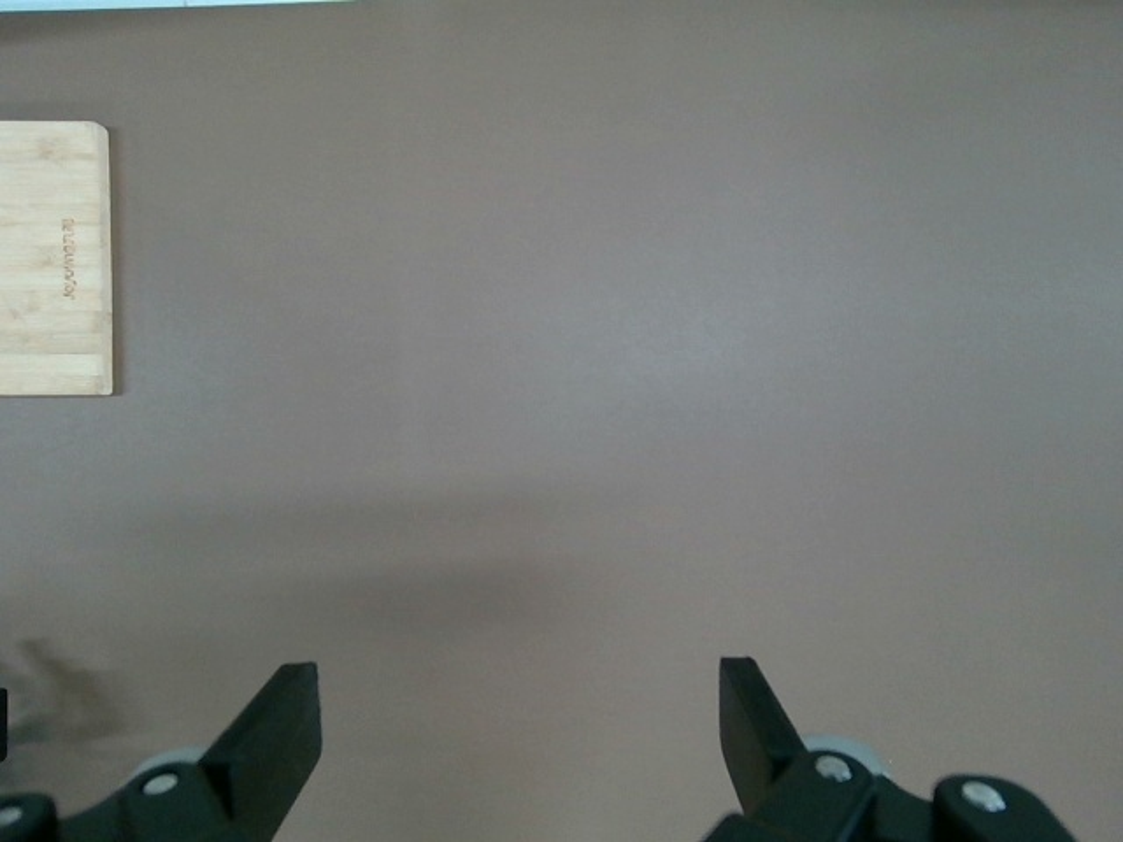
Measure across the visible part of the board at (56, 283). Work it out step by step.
True span ≈ 23.9 cm
Opposite edges: (56, 121), (56, 393)
Span in pixels = 393 - 121 = 272 px
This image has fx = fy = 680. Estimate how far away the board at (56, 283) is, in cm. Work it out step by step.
Distance = focal length · true span / span in pixels = 680 · 23.9 / 272 = 59.7 cm
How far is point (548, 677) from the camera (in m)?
0.62
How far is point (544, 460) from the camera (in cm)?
61.0
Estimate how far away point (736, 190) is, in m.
0.60
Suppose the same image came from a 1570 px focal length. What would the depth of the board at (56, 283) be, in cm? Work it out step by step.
Distance = focal length · true span / span in pixels = 1570 · 23.9 / 272 = 138.0 cm
